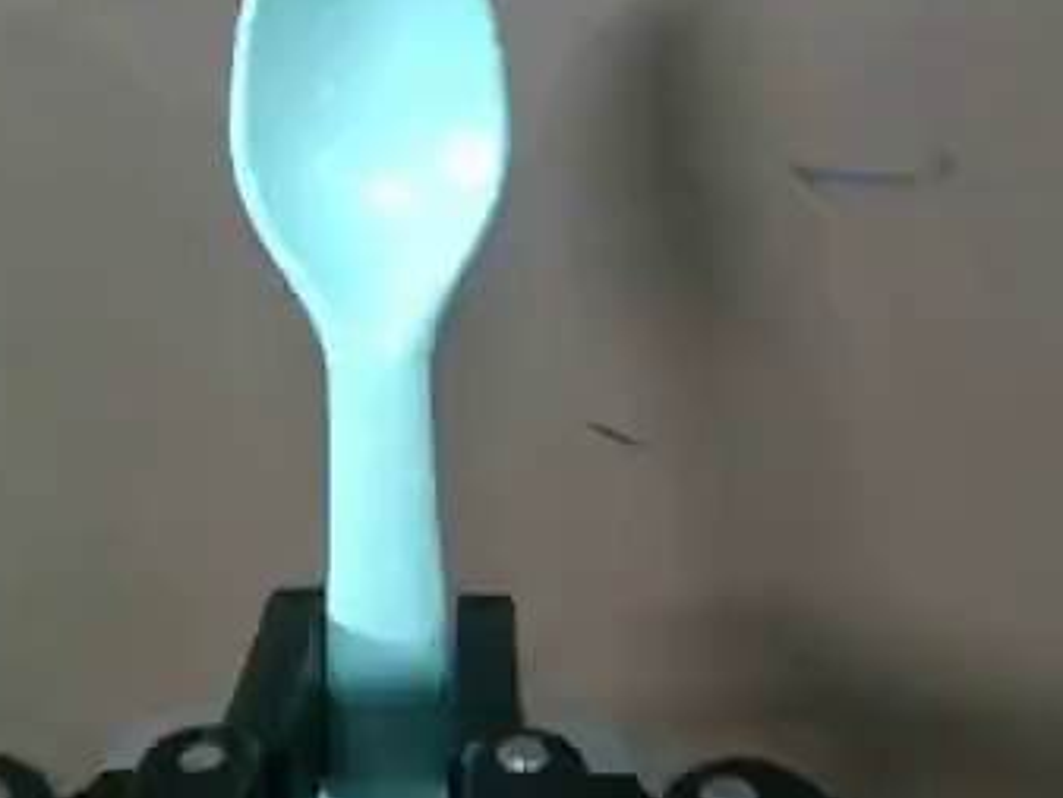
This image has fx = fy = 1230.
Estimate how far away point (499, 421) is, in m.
0.205
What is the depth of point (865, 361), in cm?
17.4
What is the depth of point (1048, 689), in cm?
17.9
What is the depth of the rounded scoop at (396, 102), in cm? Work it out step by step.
Actual size ≈ 3.3 cm
Edge pixels: (231, 102), (506, 102)
Size in pixels = 506 − 231 = 275 px
Depth = focal length × actual size ÷ size in pixels = 1230 × 3.3 ÷ 275 = 14.8 cm
